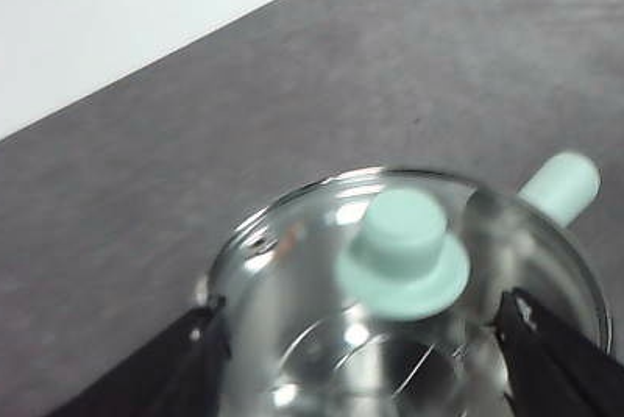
In the left-right direction, how far is the knob located at (401, 252) from the fingers? Measure in millimeters.
Right 12 millimeters
In this picture, how far from the camera is the knob located at (401, 252)?
(A) 550 millimeters
(B) 252 millimeters
B
